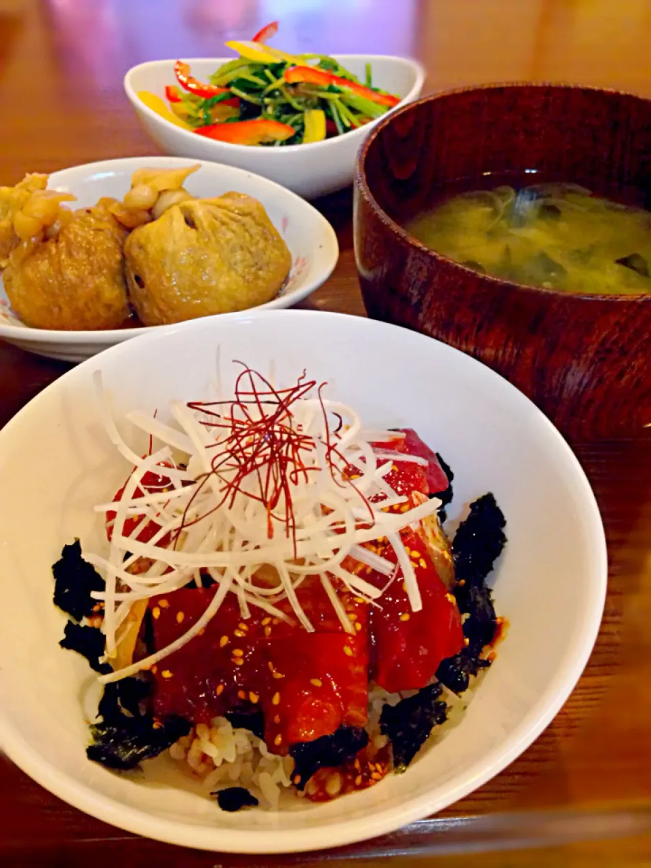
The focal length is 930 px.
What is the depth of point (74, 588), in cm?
22.8
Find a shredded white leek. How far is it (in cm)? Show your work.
Pixel: (245, 519)
Opposite edges: (84, 553), (436, 501)
Size in pixels = √((436 − 84)² + (553 − 501)²) = 356 px
Physical size ≈ 8.9 cm
Depth = focal length × physical size ÷ size in pixels = 930 × 8.9 ÷ 356 = 23.2 cm
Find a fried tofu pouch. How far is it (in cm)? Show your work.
Pixel: (204, 260)
Opposite edges: (127, 281), (282, 239)
Size in pixels = √((282 − 127)² + (281 − 239)²) = 161 px
Physical size ≈ 5.2 cm
Depth = focal length × physical size ÷ size in pixels = 930 × 5.2 ÷ 161 = 30.0 cm
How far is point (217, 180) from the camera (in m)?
0.354
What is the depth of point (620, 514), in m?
0.266
